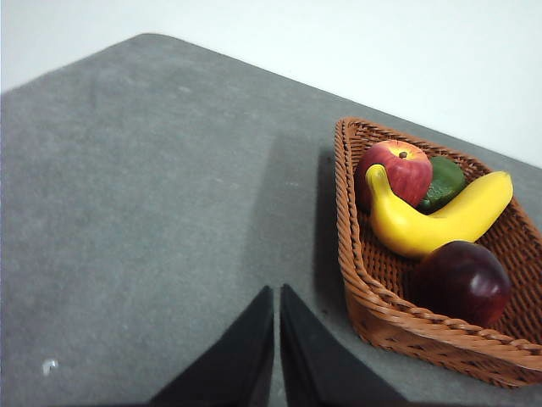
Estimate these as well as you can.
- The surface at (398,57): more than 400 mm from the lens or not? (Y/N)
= Y
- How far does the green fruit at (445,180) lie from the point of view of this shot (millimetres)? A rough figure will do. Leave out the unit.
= 388
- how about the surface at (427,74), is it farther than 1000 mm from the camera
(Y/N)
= N
